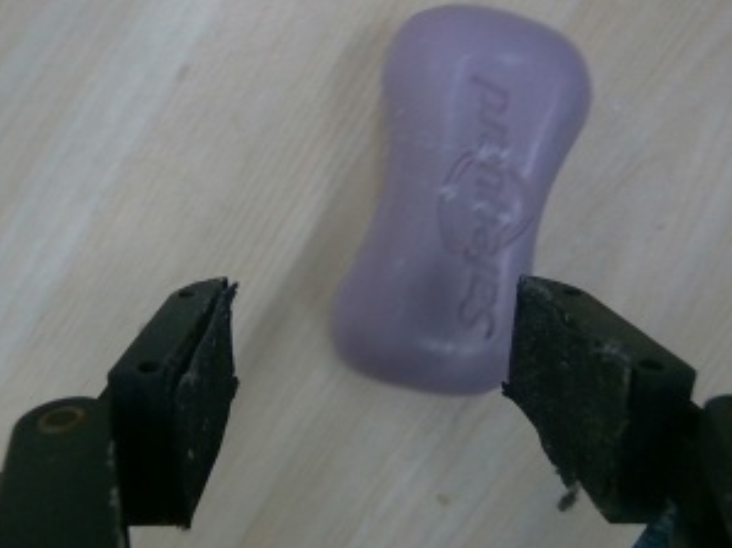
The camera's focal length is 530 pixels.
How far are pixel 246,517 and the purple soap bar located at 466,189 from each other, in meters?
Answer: 0.115
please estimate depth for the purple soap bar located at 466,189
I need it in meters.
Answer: 0.132
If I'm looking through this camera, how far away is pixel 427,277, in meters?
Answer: 0.134
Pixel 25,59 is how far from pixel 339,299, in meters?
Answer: 0.105
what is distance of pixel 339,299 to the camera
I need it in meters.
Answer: 0.145
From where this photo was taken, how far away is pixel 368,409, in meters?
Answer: 0.160
